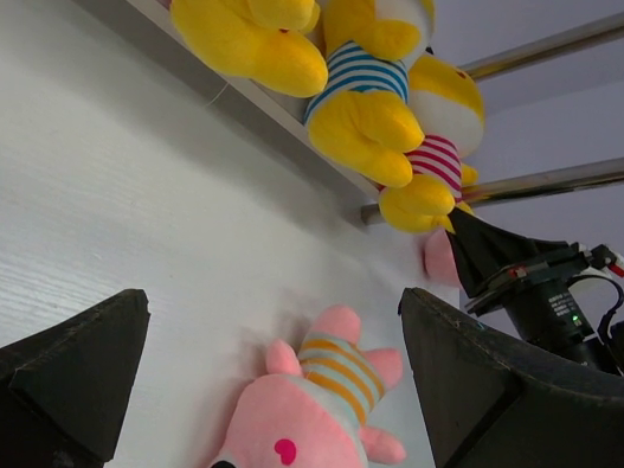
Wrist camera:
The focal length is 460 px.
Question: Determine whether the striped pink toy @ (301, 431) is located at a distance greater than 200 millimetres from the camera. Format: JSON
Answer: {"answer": true}

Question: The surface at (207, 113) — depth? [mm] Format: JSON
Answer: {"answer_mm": 364}

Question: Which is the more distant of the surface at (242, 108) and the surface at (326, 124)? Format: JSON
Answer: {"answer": "surface at (242, 108)"}

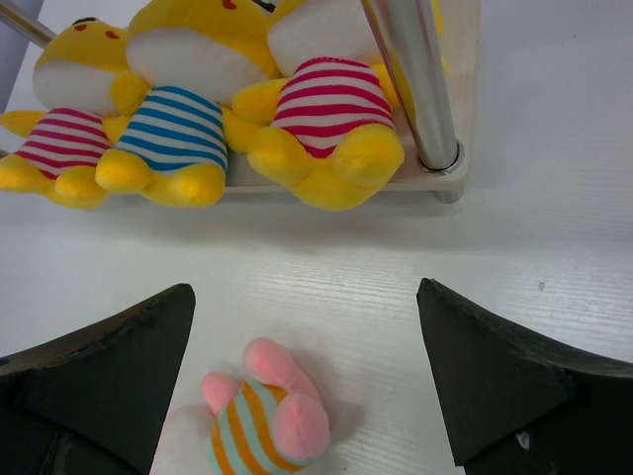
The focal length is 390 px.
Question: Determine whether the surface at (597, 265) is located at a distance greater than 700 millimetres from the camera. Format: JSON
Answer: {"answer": false}

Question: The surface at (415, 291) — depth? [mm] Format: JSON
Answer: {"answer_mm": 315}

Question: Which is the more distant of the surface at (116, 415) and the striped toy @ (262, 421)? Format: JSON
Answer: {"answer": "striped toy @ (262, 421)"}

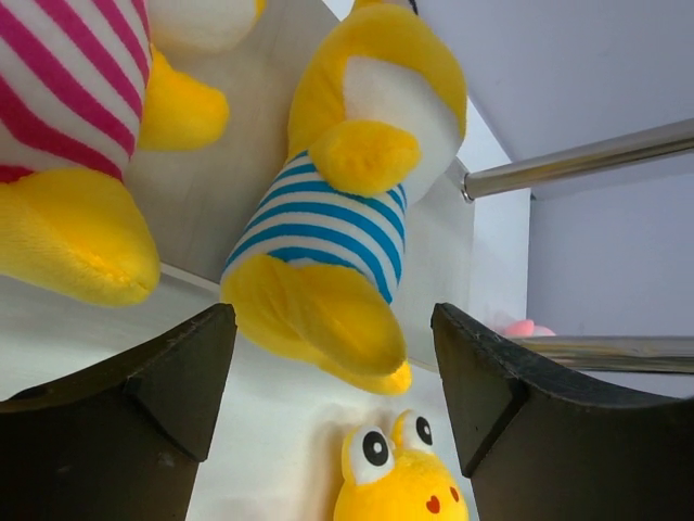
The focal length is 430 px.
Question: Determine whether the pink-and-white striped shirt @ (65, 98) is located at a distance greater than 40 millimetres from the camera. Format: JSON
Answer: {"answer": true}

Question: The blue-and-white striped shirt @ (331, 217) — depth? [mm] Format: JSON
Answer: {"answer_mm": 161}

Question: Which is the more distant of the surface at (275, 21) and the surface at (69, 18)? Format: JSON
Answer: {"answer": "surface at (275, 21)"}

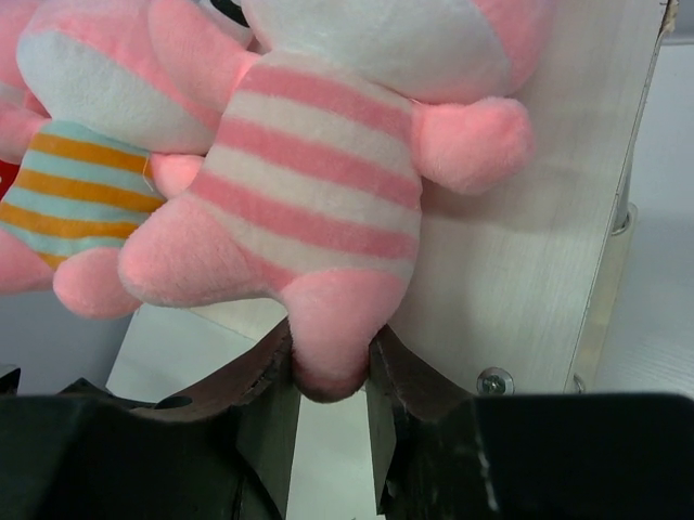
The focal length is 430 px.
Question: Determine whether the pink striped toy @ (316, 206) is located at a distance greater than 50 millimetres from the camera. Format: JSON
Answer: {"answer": true}

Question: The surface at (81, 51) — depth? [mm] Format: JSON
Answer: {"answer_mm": 176}

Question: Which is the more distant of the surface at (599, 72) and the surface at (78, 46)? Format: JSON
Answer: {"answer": "surface at (78, 46)"}

